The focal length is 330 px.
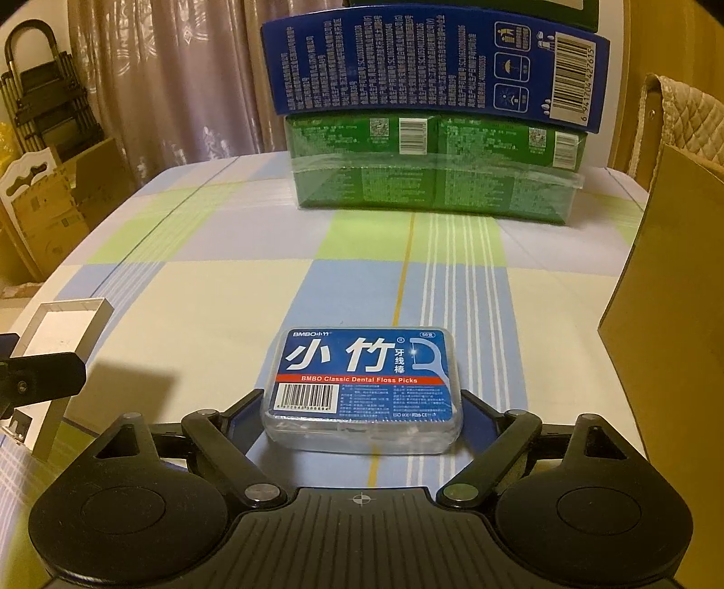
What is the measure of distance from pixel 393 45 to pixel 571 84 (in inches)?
5.54

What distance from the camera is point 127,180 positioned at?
0.877 meters

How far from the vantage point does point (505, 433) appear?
80 millimetres

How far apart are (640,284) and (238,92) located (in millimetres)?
1410

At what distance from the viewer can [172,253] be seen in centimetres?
28.4

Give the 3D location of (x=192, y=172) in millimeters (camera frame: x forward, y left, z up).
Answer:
(455, 268, 223)

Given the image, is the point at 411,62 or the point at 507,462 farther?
the point at 411,62

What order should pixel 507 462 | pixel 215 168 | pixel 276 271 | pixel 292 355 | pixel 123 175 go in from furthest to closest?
pixel 123 175 > pixel 215 168 > pixel 276 271 > pixel 292 355 > pixel 507 462

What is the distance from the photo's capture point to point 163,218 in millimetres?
347

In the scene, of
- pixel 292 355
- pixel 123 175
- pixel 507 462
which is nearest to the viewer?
pixel 507 462

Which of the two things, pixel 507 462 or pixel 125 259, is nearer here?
pixel 507 462

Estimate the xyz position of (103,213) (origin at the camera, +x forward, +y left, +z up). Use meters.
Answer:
(0.784, 0.791, 0.309)

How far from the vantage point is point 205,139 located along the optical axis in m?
1.212

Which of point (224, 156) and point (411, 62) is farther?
point (224, 156)

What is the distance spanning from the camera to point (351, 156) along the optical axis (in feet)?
0.873

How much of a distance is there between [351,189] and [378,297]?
0.407 feet

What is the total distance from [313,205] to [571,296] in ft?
0.785

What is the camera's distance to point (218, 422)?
0.313 ft

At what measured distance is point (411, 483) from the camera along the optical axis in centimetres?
13.4

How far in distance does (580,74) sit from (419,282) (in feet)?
0.711

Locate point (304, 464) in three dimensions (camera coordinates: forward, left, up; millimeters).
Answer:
(143, 26, -69)

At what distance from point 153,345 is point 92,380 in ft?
0.191

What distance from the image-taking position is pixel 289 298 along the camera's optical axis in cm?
22.5
